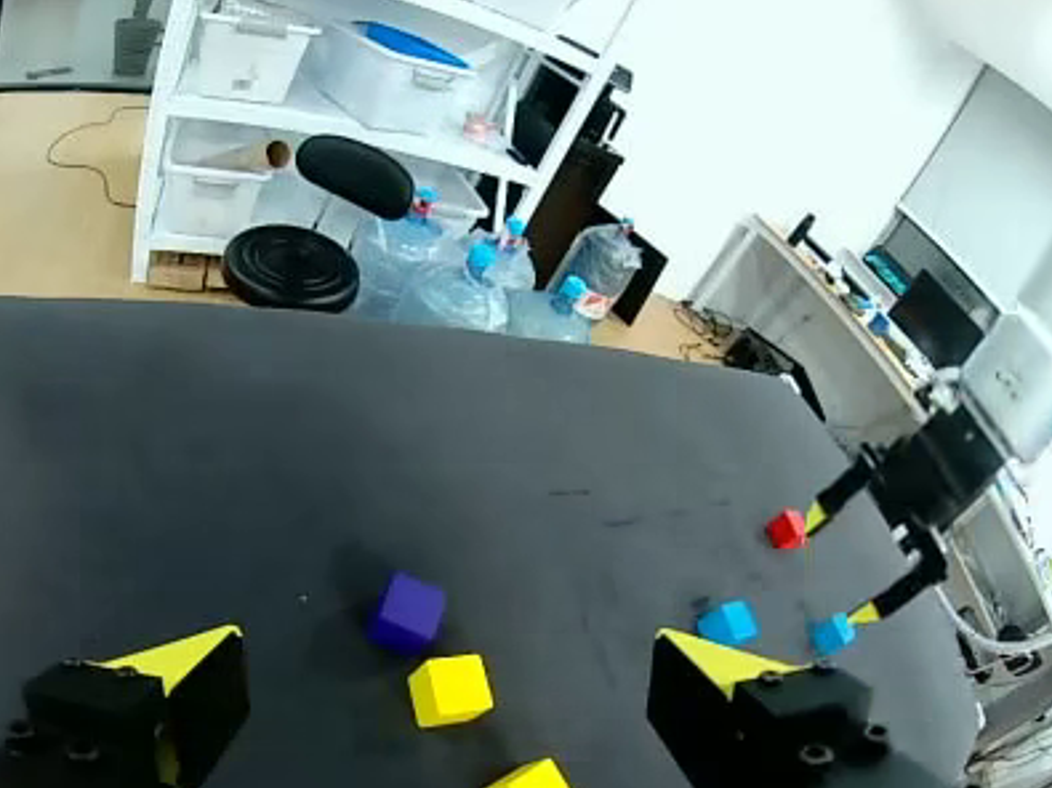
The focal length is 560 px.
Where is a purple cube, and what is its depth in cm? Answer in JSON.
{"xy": [414, 608], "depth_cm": 27.5}
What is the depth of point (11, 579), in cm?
21.2
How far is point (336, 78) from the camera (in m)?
1.294
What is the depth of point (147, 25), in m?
2.065
